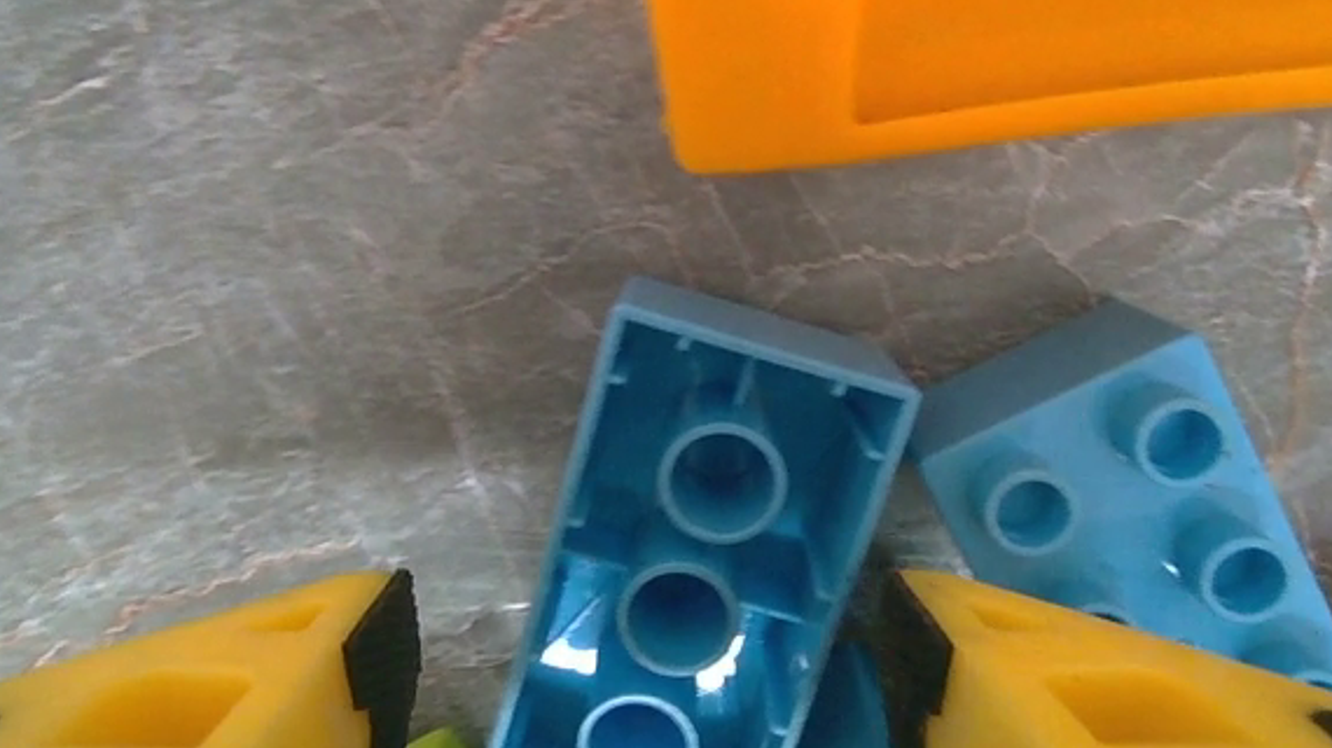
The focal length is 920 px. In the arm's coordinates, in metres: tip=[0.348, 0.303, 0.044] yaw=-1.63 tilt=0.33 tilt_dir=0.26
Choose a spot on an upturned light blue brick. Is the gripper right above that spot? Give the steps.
Upturned light blue brick: at (690, 615)
Where the gripper would land: (651, 585)
Offset right in the picture ≈ 0.004 m
Offset up in the picture ≈ -0.006 m
Picture right, in the arm's axes = (cos(yaw), sin(yaw)) = (cos(-1.63), sin(-1.63)) = (-0.059, -0.998)
Picture up, in the arm's axes = (-sin(yaw), cos(yaw)) = (0.998, -0.059)
Move = offset right * picture right + offset up * picture up = 0.004 * (-0.059, -0.998) + (-0.006) * (0.998, -0.059) = (-0.006, -0.004) m
Target = tip + move = (0.348, 0.303) + (-0.006, -0.004) = (0.342, 0.299) m
Distance to move = sqrt((-0.006)^2 + (-0.004)^2) = 0.007 m
Lined up (within 0.02 m)? 0.007 < 0.02, so yes
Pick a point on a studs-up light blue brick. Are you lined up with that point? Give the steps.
Studs-up light blue brick: at (1122, 485)
Where the gripper would land: (651, 585)
Offset right in the picture ≈ 0.049 m
Offset up in the picture ≈ 0.013 m
Picture right, in the arm's axes = (cos(yaw), sin(yaw)) = (cos(-1.63), sin(-1.63)) = (-0.059, -0.998)
Picture up, in the arm's axes = (-sin(yaw), cos(yaw)) = (0.998, -0.059)
Move = offset right * picture right + offset up * picture up = 0.049 * (-0.059, -0.998) + 0.013 * (0.998, -0.059) = (0.010, -0.050) m
Target = tip + move = (0.348, 0.303) + (0.010, -0.050) = (0.358, 0.253) m
Distance to move = sqrt(0.010^2 + (-0.050)^2) = 0.051 m
Lined up (within 0.02 m)? 0.051 >= 0.02, so no
